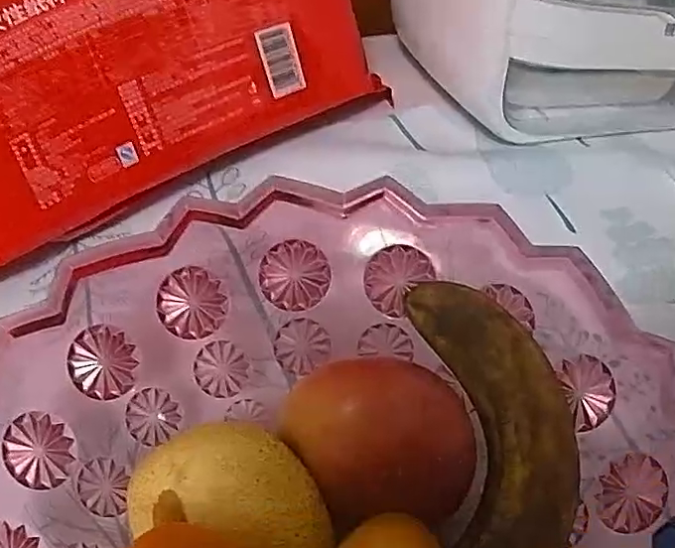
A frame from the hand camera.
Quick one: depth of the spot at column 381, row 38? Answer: 18.7 in
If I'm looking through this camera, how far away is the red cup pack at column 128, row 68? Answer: 11.2 in
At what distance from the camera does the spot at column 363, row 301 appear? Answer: 9.9 in
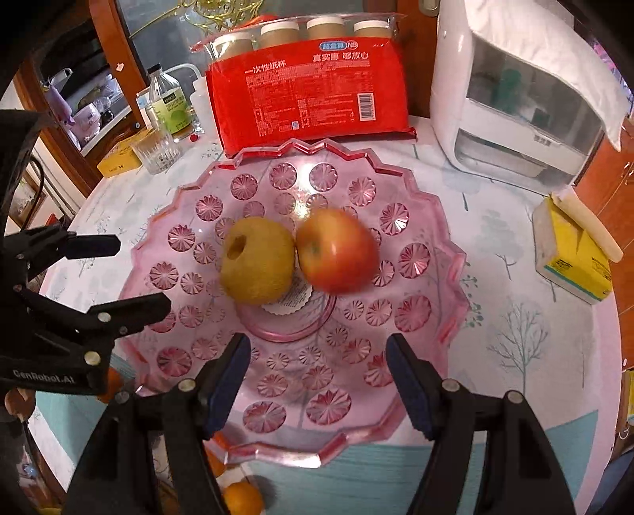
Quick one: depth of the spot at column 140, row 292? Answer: 6.6 in
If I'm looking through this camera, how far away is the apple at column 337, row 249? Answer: 6.6 in
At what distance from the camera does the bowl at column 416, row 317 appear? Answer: 5.9 in
